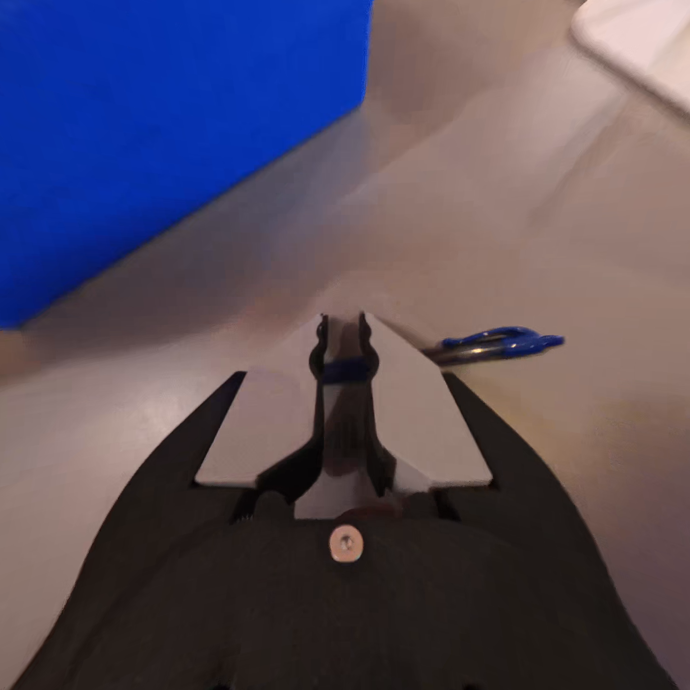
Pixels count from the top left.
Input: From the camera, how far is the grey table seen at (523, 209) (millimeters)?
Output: 166 millimeters.
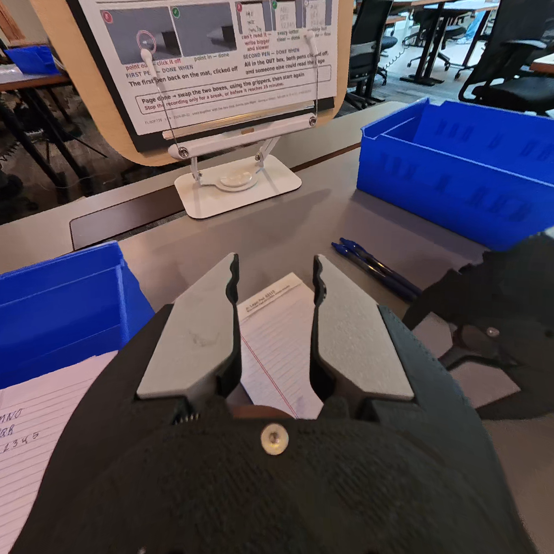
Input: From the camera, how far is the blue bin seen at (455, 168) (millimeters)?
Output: 297 millimeters.
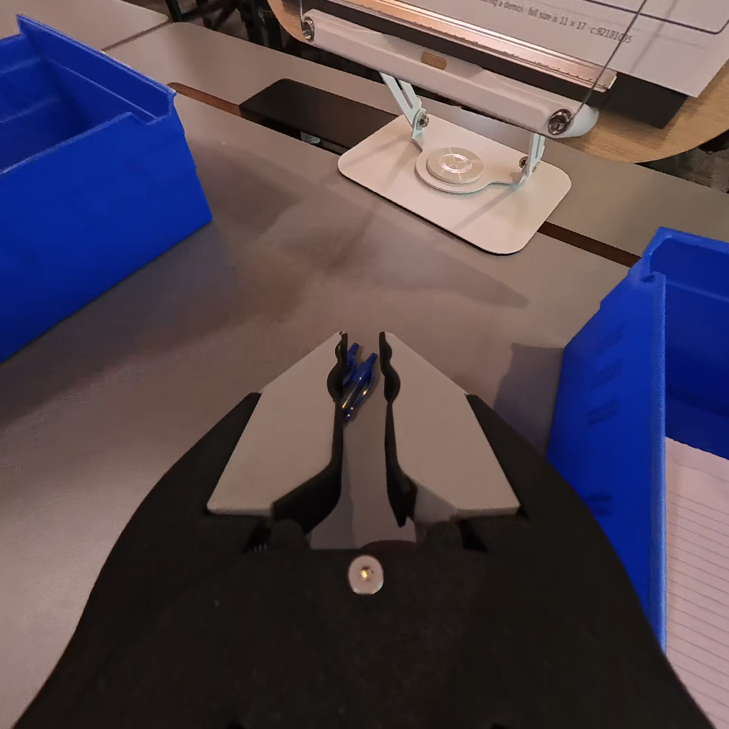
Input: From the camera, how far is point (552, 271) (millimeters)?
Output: 284 millimeters.
